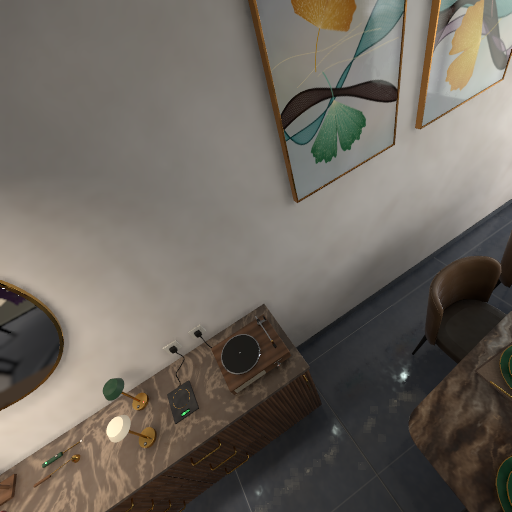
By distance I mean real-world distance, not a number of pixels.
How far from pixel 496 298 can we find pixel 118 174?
277.4 centimetres

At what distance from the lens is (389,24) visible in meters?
1.08

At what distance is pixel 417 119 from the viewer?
1.47m

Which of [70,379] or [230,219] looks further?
[70,379]

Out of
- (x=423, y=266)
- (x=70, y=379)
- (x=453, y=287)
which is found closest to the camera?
(x=70, y=379)

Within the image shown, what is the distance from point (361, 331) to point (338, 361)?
1.074ft

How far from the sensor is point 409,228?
2.11 meters

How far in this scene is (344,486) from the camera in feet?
5.74

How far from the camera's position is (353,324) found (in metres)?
2.41

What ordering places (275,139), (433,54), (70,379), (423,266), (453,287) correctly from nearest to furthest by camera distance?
(275,139), (433,54), (70,379), (453,287), (423,266)

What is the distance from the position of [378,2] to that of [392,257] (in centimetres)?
168.5

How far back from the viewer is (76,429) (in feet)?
5.15

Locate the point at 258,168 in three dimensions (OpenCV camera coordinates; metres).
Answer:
(0.011, -0.375, 1.197)

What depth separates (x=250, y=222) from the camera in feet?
4.42

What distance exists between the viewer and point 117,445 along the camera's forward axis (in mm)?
1451

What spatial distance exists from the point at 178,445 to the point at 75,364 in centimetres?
63.5

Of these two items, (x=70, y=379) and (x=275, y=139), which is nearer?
(x=275, y=139)

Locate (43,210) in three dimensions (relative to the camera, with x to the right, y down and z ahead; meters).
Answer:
(-0.691, -0.148, 0.908)

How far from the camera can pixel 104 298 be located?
1204mm

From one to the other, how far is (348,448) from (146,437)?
1.31m

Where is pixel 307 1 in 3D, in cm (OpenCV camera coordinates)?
(16.6, -82.0, 89.9)

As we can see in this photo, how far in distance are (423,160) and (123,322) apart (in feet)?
6.32
